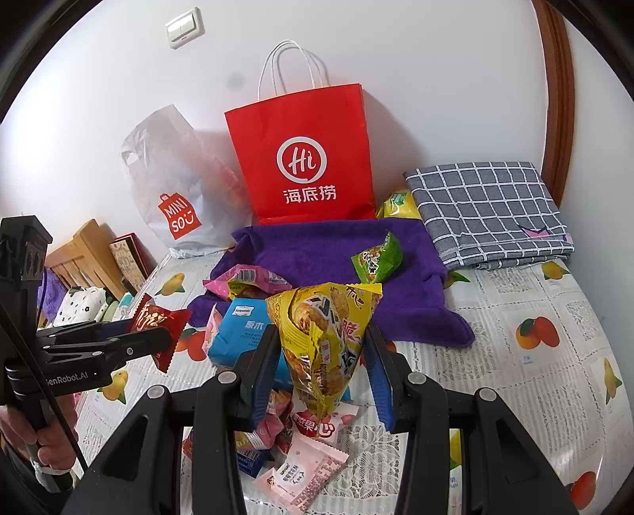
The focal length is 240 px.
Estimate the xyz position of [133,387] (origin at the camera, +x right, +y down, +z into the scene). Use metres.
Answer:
(-0.288, 0.180, 0.256)

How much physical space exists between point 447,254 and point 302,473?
336mm

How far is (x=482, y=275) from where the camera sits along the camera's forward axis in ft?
1.062

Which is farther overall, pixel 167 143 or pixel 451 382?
pixel 167 143

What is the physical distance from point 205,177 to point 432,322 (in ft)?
1.419

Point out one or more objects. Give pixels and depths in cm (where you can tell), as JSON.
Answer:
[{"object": "wooden headboard", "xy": [87, 253]}, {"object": "crinkly yellow bag", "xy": [323, 337], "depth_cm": 9.3}, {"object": "wall switch", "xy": [184, 28]}]

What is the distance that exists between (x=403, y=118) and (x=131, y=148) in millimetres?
515

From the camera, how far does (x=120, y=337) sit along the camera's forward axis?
0.392 ft

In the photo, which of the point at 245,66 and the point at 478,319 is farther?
the point at 245,66

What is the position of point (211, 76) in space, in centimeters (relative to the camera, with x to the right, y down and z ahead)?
(-23.0, -40.2, 35.0)

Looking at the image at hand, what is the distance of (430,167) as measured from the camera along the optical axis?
428mm

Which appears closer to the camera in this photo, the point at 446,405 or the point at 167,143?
the point at 446,405

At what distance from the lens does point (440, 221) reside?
1.195 ft

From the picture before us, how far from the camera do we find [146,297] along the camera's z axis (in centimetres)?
18.8

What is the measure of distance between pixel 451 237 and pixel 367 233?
150 millimetres

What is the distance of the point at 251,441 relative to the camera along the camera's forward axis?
159 mm

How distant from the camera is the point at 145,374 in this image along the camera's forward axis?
27.5 cm

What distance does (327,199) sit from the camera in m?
0.420
